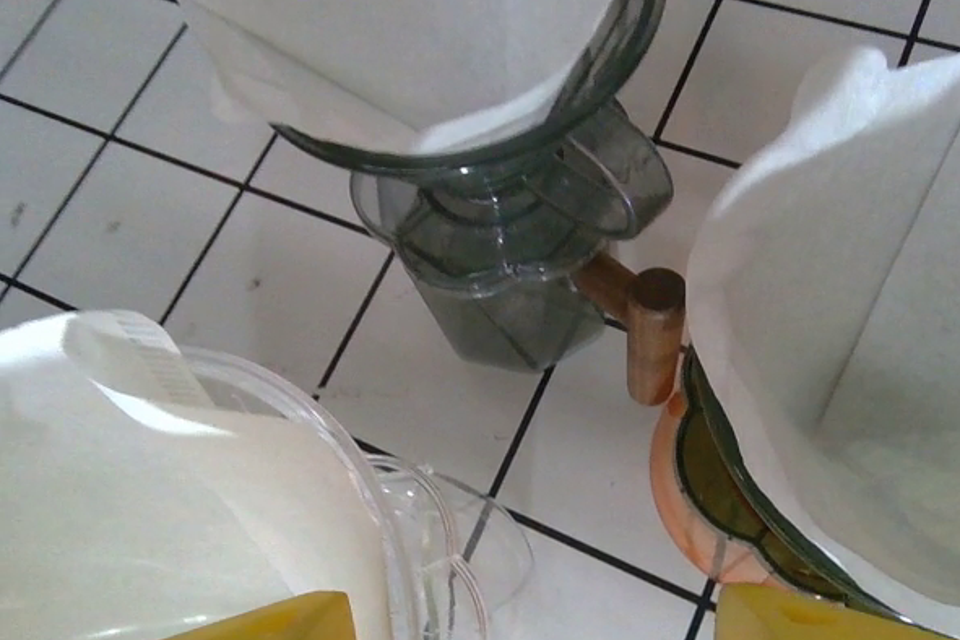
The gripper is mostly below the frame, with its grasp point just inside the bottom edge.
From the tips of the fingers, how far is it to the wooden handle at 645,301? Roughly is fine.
5 inches
